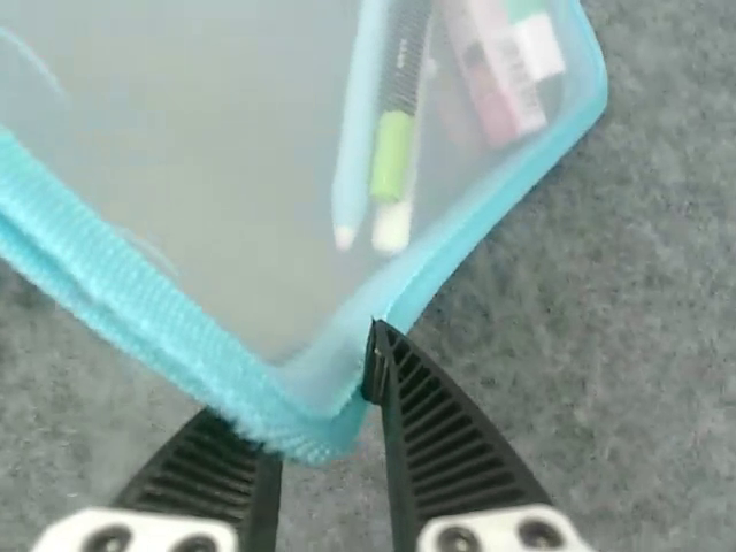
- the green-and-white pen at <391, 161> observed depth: 8 inches
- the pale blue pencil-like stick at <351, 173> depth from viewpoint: 7 inches
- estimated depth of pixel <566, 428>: 8 inches
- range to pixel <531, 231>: 8 inches
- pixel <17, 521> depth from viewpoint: 7 inches
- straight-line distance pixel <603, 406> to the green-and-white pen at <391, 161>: 5 inches
